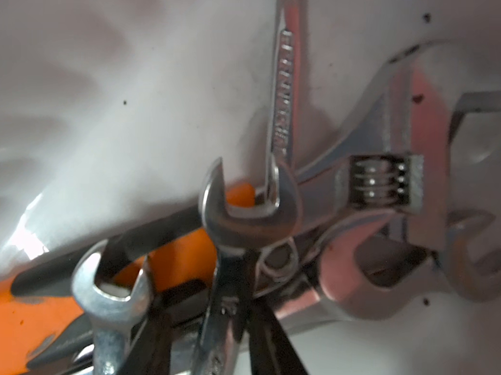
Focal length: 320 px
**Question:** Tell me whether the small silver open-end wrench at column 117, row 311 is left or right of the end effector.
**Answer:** Left

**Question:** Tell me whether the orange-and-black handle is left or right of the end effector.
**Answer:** Left

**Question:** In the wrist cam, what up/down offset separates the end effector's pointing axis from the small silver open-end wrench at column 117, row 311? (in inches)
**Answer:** Up by 0.2 inches

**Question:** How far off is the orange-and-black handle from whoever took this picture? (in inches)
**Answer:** Approx. 4.0 inches

